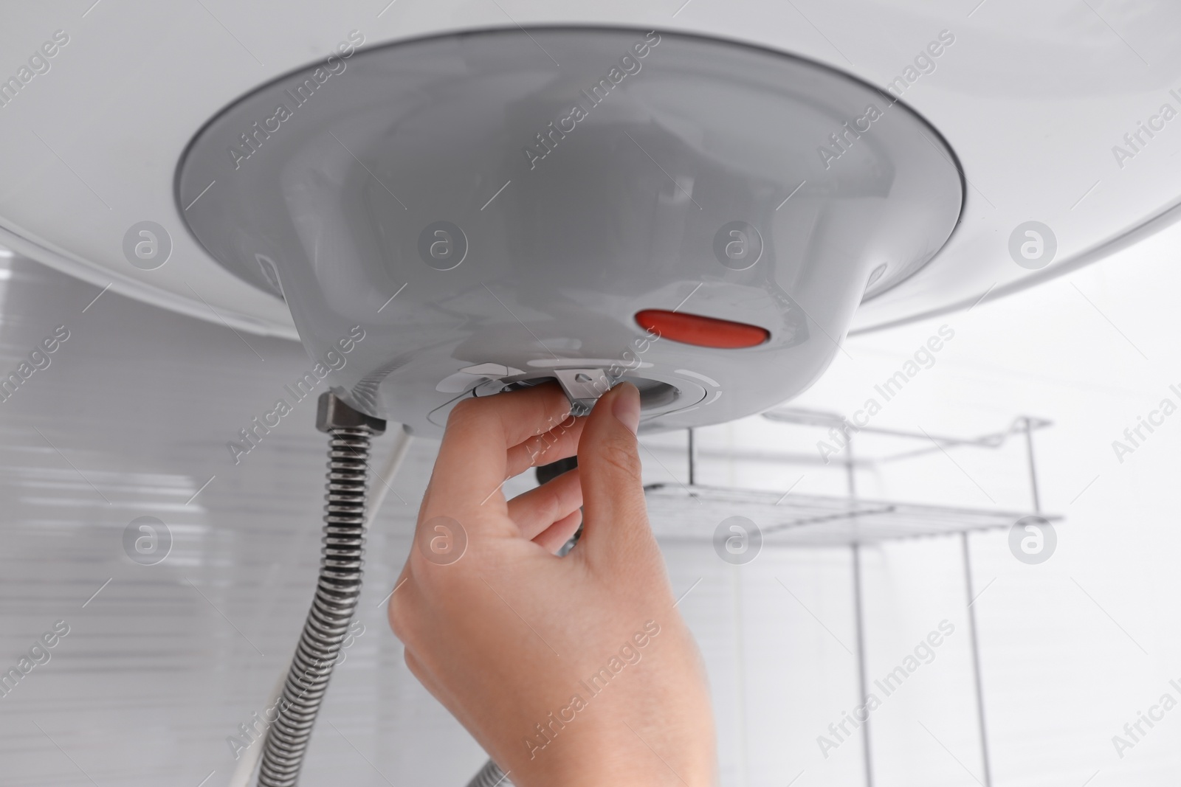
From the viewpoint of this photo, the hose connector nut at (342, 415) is 35 centimetres away.
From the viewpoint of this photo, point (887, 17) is 18 centimetres away.
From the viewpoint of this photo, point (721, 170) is 21 centimetres away.
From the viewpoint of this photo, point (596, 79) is 19 centimetres away.
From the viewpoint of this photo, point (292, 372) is 46 centimetres away.
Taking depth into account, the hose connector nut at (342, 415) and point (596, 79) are 20 centimetres apart.
